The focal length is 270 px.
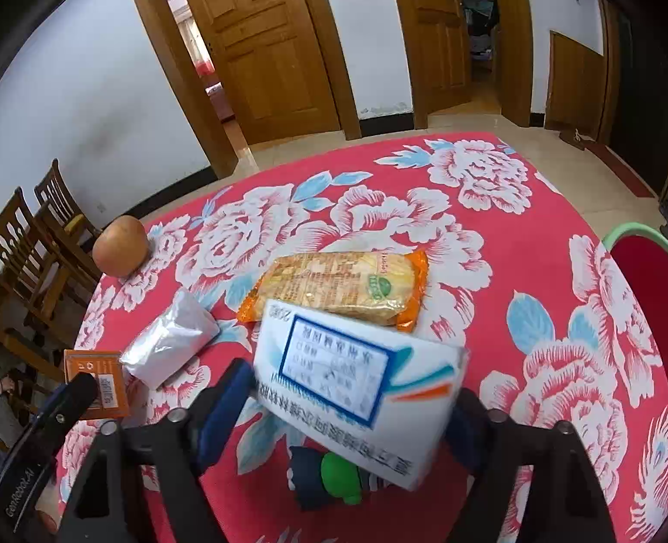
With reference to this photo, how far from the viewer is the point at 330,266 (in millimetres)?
144

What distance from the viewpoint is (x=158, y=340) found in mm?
134

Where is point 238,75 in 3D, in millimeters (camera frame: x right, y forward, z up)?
(-670, 1407, 1399)

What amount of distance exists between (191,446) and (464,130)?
188.2 cm

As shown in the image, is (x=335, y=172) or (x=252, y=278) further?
(x=335, y=172)

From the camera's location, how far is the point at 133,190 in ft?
4.939

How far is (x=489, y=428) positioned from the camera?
6.0cm

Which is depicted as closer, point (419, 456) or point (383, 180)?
point (419, 456)

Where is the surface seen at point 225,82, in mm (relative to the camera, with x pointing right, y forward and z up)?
(-787, 1457, 1394)

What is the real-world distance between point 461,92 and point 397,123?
0.917 metres

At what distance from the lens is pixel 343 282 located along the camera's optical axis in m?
0.135

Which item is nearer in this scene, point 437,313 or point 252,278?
point 437,313

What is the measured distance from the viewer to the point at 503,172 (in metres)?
0.204

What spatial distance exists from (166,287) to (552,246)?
31.5cm

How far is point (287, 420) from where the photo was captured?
9.3 centimetres

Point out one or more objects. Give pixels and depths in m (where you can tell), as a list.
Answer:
- crumpled clear plastic bag (171,338)
- red stool (651,277)
- blue label (357,381): 0.082 m
- orange snack packet (340,288): 0.134 m

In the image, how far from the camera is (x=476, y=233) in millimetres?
164

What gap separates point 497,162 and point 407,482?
0.899 feet
